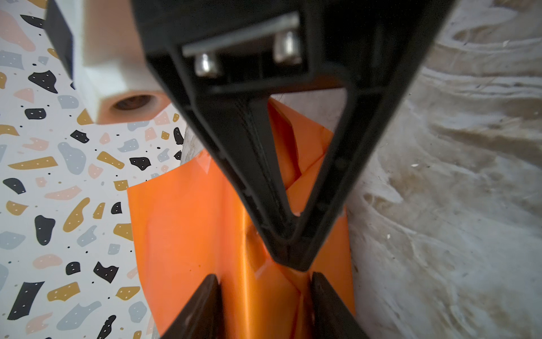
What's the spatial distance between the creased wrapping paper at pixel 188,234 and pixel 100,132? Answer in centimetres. 46.8 cm.
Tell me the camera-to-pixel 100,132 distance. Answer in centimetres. 43.2 cm.
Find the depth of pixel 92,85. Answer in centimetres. 7.5 cm.
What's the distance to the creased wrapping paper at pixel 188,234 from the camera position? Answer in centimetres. 12.4 cm.
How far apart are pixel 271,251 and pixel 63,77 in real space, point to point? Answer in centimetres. 59.7 cm.
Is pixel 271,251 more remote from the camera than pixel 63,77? No.
